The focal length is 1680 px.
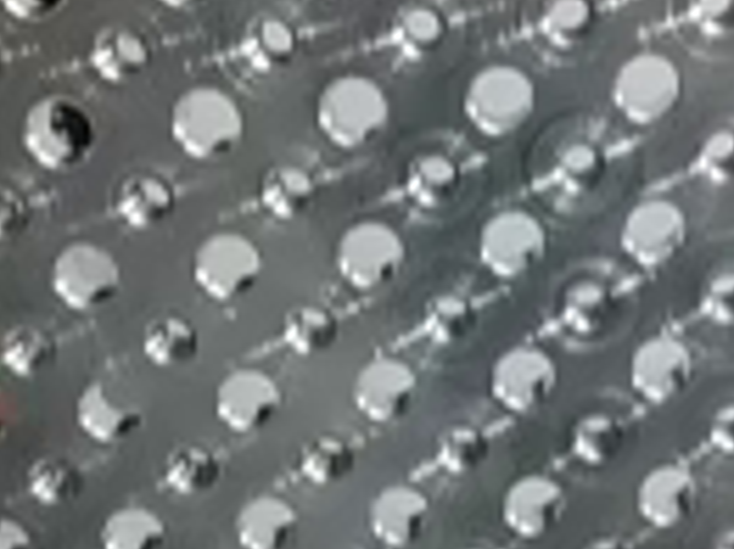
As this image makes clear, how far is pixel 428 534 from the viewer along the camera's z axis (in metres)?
0.247

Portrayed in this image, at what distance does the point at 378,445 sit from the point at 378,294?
0.075 feet

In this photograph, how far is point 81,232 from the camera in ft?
0.782

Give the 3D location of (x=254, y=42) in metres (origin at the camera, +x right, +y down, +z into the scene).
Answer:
(-0.015, -0.030, 0.229)

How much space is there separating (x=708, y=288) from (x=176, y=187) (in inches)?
2.95

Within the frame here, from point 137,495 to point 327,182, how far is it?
0.055 meters

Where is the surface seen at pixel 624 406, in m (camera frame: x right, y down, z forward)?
(0.037, 0.019, 0.239)

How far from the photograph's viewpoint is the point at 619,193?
0.231 m

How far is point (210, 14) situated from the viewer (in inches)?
9.00

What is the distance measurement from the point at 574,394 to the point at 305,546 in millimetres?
46

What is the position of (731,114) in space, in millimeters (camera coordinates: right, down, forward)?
(49, -22, 227)

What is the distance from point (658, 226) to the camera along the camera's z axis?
0.232m

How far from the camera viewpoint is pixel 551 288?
235 mm

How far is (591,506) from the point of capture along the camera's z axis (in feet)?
0.799

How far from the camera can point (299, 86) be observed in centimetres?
23.0

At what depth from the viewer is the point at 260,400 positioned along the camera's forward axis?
246mm

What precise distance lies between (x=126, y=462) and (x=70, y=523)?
0.043 ft
